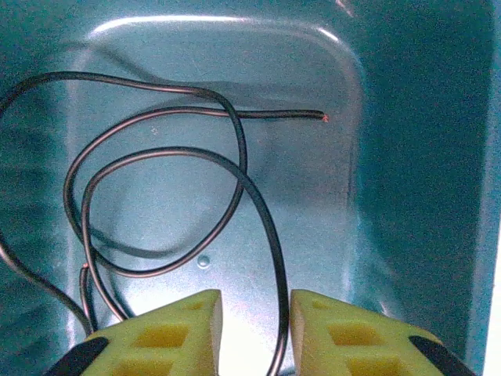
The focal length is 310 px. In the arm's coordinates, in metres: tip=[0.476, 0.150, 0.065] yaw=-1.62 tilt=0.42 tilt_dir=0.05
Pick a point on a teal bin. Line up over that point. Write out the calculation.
Teal bin: pixel (381, 193)
Spot straight below the gripper: (260, 263)
Gap right in the image ≈ 0.049 m
Gap up in the image ≈ 0.031 m
Image right, in the arm's axes = (cos(yaw), sin(yaw)) = (cos(-1.62), sin(-1.62)) = (-0.049, -0.999)
Image up, in the arm's axes = (-sin(yaw), cos(yaw)) = (0.999, -0.049)
Move = gap right × image right + gap up × image up = 0.049 × (-0.049, -0.999) + 0.031 × (0.999, -0.049) = (0.029, -0.050) m
New position = tip + move = (0.476, 0.150) + (0.029, -0.050) = (0.505, 0.100) m
Length of the move = √(0.029² + (-0.050)²) = 0.058 m
Already lined up (within 0.02 m)? 0.058 ≥ 0.02, so no
